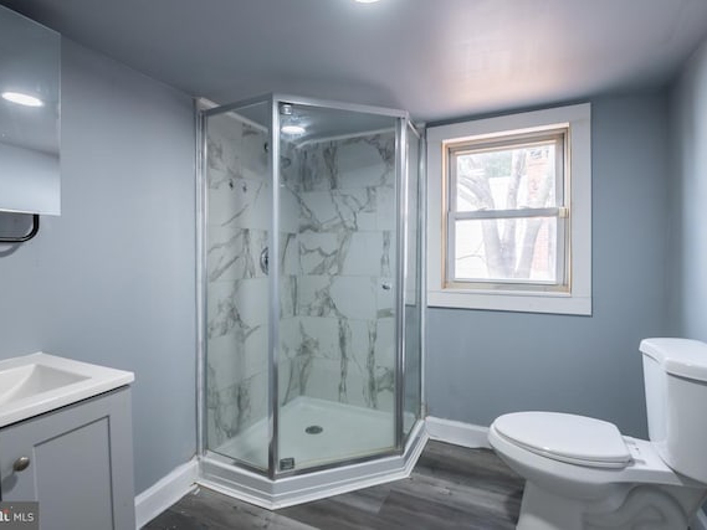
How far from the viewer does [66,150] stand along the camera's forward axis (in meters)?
1.42

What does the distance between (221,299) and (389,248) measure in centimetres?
104

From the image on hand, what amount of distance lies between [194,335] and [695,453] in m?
2.18

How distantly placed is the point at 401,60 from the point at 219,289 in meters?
1.51

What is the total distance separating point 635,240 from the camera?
6.43 ft

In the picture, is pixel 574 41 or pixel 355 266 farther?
pixel 355 266

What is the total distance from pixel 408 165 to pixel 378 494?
180 cm

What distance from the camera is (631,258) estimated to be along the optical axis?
1.97 m

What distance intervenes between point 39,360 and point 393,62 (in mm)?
1805

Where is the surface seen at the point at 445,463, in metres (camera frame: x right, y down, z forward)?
(0.53, 1.15, 2.14)

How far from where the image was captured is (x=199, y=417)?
6.65 ft

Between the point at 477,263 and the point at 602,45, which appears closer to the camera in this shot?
the point at 602,45

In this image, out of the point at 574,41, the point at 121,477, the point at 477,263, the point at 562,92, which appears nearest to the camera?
the point at 121,477

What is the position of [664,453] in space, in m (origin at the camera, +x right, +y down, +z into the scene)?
(1.13, 0.68, 1.35)

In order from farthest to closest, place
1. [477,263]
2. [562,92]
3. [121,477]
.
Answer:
[477,263] > [562,92] > [121,477]

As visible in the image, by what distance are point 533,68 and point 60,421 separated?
7.21 ft

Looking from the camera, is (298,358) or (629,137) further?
(298,358)

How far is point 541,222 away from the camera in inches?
87.8

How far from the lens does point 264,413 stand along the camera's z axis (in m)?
2.07

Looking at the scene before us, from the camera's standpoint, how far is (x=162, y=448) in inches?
70.9

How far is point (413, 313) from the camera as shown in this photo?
2.30m

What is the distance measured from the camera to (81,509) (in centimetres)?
101

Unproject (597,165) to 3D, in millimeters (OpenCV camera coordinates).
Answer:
(1336, -546, 2031)
